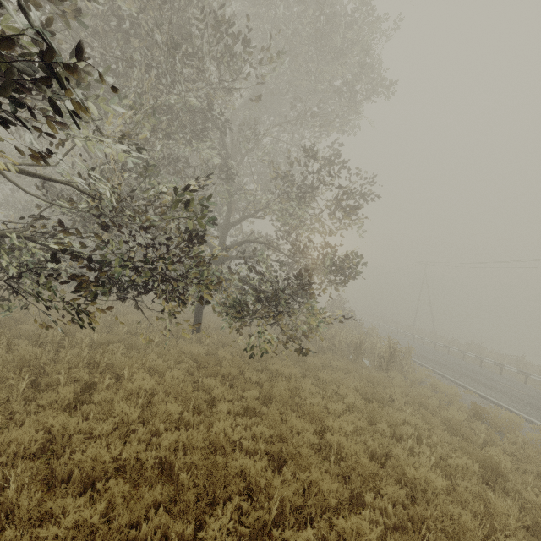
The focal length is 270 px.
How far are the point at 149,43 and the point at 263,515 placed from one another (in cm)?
1136

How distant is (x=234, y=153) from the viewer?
1371cm

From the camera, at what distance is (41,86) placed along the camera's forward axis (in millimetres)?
1991

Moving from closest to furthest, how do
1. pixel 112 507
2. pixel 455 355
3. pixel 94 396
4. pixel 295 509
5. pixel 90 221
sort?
pixel 112 507, pixel 295 509, pixel 94 396, pixel 90 221, pixel 455 355

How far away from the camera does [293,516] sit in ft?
12.3

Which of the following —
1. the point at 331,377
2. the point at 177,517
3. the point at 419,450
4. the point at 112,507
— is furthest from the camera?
the point at 331,377

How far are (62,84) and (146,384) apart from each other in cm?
623

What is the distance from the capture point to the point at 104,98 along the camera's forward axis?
12.7 feet

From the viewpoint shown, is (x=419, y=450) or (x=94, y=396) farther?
(x=419, y=450)

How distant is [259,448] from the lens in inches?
213

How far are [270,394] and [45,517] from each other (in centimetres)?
530

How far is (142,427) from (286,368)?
545cm

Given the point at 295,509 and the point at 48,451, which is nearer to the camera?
the point at 295,509

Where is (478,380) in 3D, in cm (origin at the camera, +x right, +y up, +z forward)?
(1229, -651, 1595)

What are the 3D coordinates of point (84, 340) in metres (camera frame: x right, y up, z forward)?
(-5.78, -2.16, 8.38)

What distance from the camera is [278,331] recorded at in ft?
60.5

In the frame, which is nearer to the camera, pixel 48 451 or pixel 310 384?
pixel 48 451

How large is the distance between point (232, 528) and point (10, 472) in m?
3.06

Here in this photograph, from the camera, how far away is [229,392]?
7.05 meters

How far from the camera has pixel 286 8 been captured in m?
9.88

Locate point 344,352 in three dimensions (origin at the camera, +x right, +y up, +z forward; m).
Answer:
(4.29, -4.73, 15.70)

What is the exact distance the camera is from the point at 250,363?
996 centimetres
